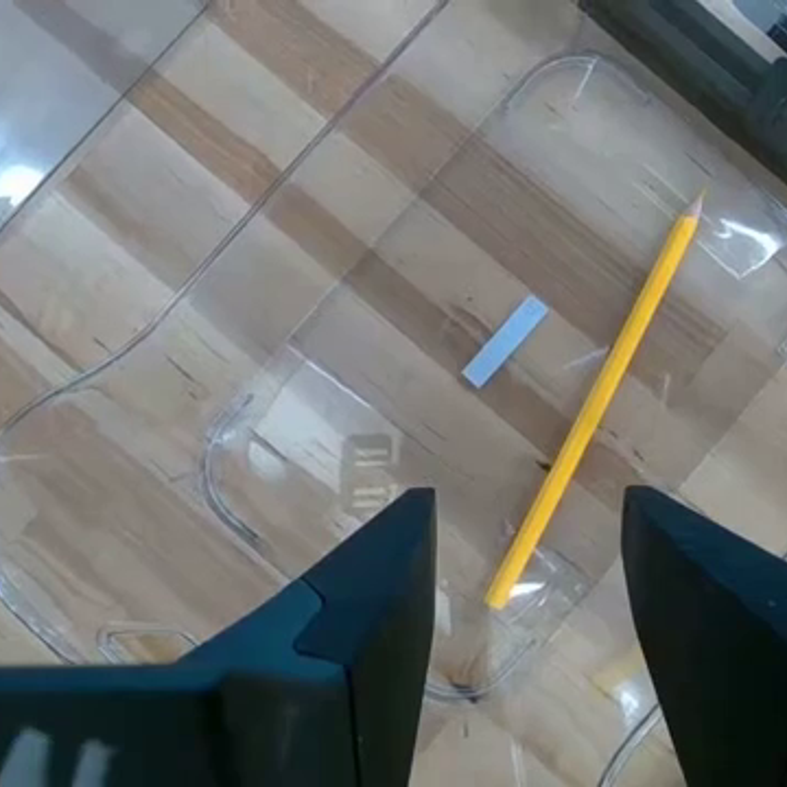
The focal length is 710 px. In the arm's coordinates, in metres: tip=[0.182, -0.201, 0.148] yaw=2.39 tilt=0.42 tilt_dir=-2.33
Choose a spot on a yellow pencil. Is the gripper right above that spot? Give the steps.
Yellow pencil: at (683, 232)
Going straight down, the gripper lands at: (499, 471)
Gap right in the picture ≈ 0.070 m
Gap up in the picture ≈ 0.092 m
Picture right, in the arm's axes = (cos(yaw), sin(yaw)) = (cos(2.39), sin(2.39)) = (-0.731, 0.683)
Picture up, in the arm's axes = (-sin(yaw), cos(yaw)) = (-0.683, -0.731)
Move = gap right × picture right + gap up × picture up = 0.070 × (-0.731, 0.683) + 0.092 × (-0.683, -0.731) = (-0.114, -0.019) m
Goal = tip + move = (0.182, -0.201) + (-0.114, -0.019) = (0.068, -0.220) m
Length of the move = √((-0.114)² + (-0.019)²) = 0.116 m
Lined up (within 0.02 m)? 0.116 ≥ 0.02, so no
